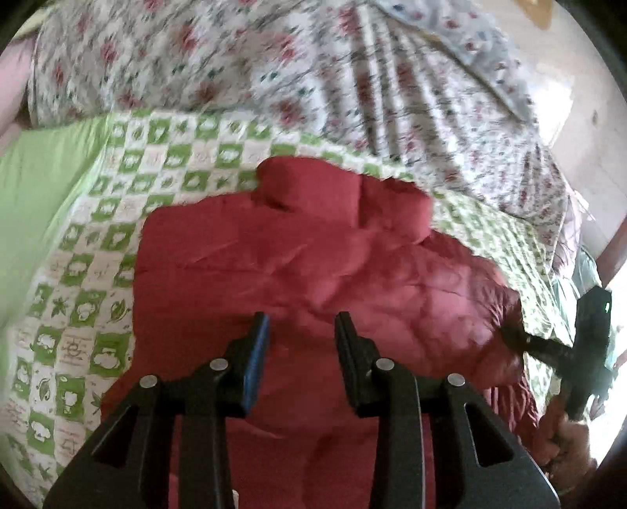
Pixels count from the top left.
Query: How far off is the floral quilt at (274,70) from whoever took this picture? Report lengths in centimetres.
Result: 26.7 cm
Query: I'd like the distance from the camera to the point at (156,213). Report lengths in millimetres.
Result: 194 mm
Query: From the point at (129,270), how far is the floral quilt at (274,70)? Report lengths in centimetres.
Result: 31.9 cm
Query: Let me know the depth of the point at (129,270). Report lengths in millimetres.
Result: 211 mm
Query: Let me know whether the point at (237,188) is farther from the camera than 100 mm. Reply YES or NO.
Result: YES
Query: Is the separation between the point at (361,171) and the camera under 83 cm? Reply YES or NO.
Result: YES
